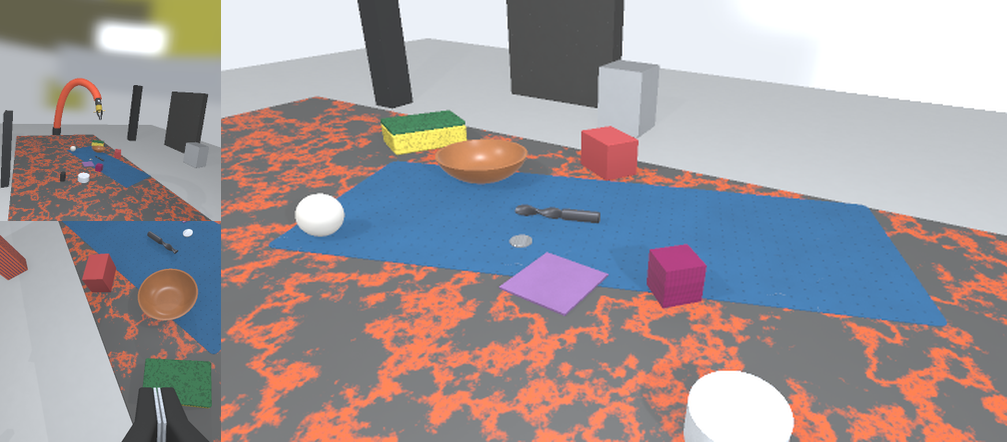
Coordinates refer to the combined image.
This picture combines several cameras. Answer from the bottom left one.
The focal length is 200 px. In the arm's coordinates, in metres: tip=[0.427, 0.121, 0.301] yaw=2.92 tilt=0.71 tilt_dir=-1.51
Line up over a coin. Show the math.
Coin: pixel (188, 232)
Spot straight below the gripper: (179, 411)
Gap right in the picture ≈ 0.049 m
Gap up in the picture ≈ 0.360 m
Picture right, in the arm's axes = (cos(yaw), sin(yaw)) = (cos(2.92), sin(2.92)) = (-0.976, 0.220)
Picture up, in the arm's axes = (-sin(yaw), cos(yaw)) = (-0.220, -0.976)
Move = gap right × picture right + gap up × picture up = 0.049 × (-0.976, 0.220) + 0.360 × (-0.220, -0.976) = (-0.127, -0.341) m
Goal = tip + move = (0.427, 0.121) + (-0.127, -0.341) = (0.300, -0.220) m
Distance to move = √((-0.127)² + (-0.341)²) = 0.364 m
Already lined up (within 0.02 m)? 0.364 ≥ 0.02, so no
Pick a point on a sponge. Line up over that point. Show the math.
Sponge: pixel (181, 379)
Spot straight below the gripper: (179, 411)
Gap right in the picture ≈ 0.010 m
Gap up in the picture ≈ 0.043 m
Picture right, in the arm's axes = (cos(yaw), sin(yaw)) = (cos(2.92), sin(2.92)) = (-0.976, 0.220)
Picture up, in the arm's axes = (-sin(yaw), cos(yaw)) = (-0.220, -0.976)
Move = gap right × picture right + gap up × picture up = 0.010 × (-0.976, 0.220) + 0.043 × (-0.220, -0.976) = (-0.019, -0.040) m
Goal = tip + move = (0.427, 0.121) + (-0.019, -0.040) = (0.408, 0.081) m
Distance to move = √((-0.019)² + (-0.040)²) = 0.044 m
Already lined up (within 0.02 m)? 0.044 ≥ 0.02, so no
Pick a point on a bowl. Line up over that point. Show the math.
Bowl: pixel (167, 294)
Spot straight below the gripper: (179, 411)
Gap right in the picture ≈ -0.004 m
Gap up in the picture ≈ 0.210 m
Picture right, in the arm's axes = (cos(yaw), sin(yaw)) = (cos(2.92), sin(2.92)) = (-0.976, 0.220)
Picture up, in the arm's axes = (-sin(yaw), cos(yaw)) = (-0.220, -0.976)
Move = gap right × picture right + gap up × picture up = -0.004 × (-0.976, 0.220) + 0.210 × (-0.220, -0.976) = (-0.042, -0.206) m
Goal = tip + move = (0.427, 0.121) + (-0.042, -0.206) = (0.385, -0.085) m
Distance to move = √((-0.042)² + (-0.206)²) = 0.210 m
Already lined up (within 0.02 m)? 0.210 ≥ 0.02, so no
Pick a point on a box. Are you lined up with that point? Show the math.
Box: pixel (99, 273)
Spot straight below the gripper: (179, 411)
Gap right in the picture ≈ -0.129 m
Gap up in the picture ≈ 0.252 m
Picture right, in the arm's axes = (cos(yaw), sin(yaw)) = (cos(2.92), sin(2.92)) = (-0.976, 0.220)
Picture up, in the arm's axes = (-sin(yaw), cos(yaw)) = (-0.220, -0.976)
Move = gap right × picture right + gap up × picture up = -0.129 × (-0.976, 0.220) + 0.252 × (-0.220, -0.976) = (0.070, -0.274) m
Goal = tip + move = (0.427, 0.121) + (0.070, -0.274) = (0.497, -0.153) m
Distance to move = √(0.070² + (-0.274)²) = 0.283 m
Lined up (within 0.02 m)? 0.283 ≥ 0.02, so no
